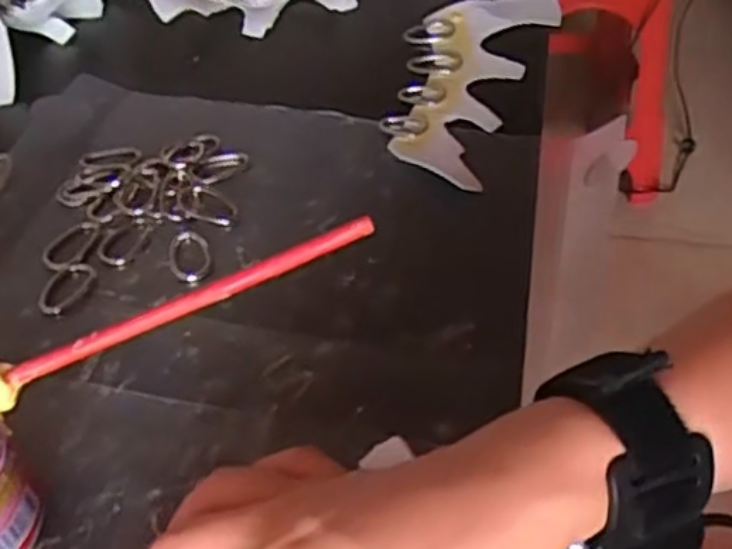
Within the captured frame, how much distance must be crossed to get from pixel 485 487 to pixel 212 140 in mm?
308

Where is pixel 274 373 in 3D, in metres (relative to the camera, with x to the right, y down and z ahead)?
(-0.039, 0.043, 0.378)

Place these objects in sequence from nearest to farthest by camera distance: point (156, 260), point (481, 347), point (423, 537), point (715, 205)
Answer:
point (423, 537)
point (481, 347)
point (156, 260)
point (715, 205)

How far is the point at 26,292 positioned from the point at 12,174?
8.9cm

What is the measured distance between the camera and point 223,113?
512mm

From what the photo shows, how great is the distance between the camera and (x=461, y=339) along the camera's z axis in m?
0.391

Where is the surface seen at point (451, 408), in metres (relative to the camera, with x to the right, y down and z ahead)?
(0.036, 0.056, 0.361)

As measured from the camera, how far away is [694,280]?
56.42 inches

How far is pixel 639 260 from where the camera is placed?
144.8 centimetres

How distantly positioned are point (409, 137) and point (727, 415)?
0.263m

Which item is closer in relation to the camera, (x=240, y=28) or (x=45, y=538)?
(x=45, y=538)

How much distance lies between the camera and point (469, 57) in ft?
1.765

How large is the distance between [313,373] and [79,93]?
259 millimetres

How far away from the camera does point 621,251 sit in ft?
4.755

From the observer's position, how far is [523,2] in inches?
22.93

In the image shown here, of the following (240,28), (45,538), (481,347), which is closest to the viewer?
(45,538)

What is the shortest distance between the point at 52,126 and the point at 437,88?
8.91 inches

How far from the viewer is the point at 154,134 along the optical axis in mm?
498

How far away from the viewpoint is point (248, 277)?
28.3 centimetres

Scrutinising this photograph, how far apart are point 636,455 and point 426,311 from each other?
0.545 ft

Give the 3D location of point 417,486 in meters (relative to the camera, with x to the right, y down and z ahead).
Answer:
(0.015, 0.061, 0.252)

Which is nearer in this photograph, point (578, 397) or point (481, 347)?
point (578, 397)

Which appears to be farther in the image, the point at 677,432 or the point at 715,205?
the point at 715,205
